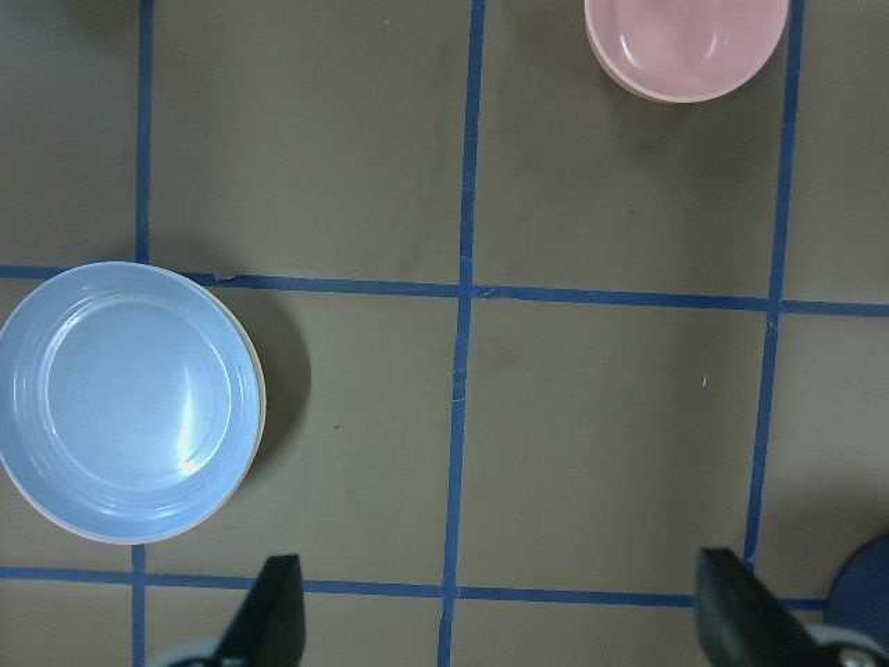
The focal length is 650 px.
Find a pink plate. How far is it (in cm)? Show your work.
Position in the image: (668, 49)
Edges: (593, 51), (773, 51)
Apparent span = 773 - 593 = 180 px
Real span ≈ 12.4 cm
Depth = focal length × real span / apparent span = 650 × 12.4 / 180 = 44.8 cm
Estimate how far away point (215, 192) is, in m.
0.489
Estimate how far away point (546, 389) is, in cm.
50.0
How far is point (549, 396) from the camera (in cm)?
50.1
